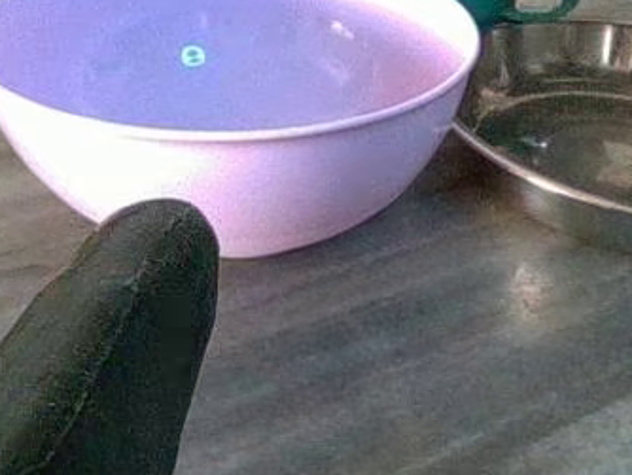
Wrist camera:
Of the surface at column 214, row 421 and the surface at column 455, row 53, the shallower in depth is the surface at column 214, row 421.
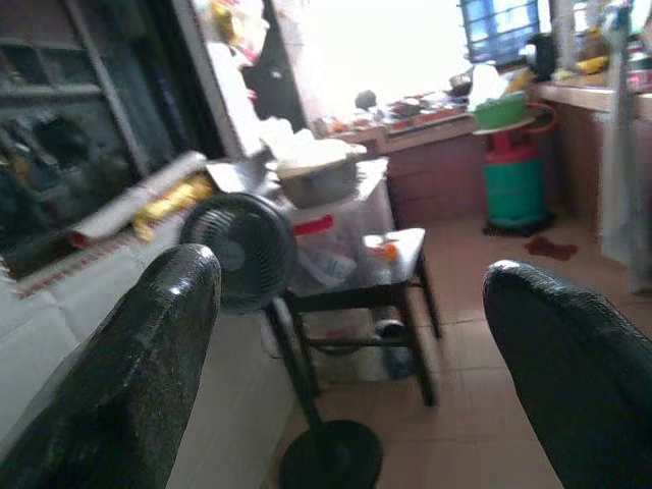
Of the surface at column 95, row 193 and the surface at column 637, row 84, the shallower in depth is the surface at column 95, row 193.
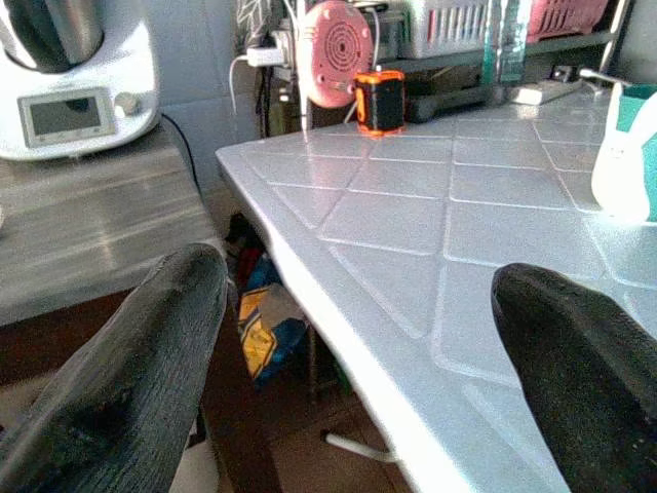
Of the surface at column 631, row 90 and the surface at column 167, row 307, the shallower in depth is the surface at column 167, row 307.
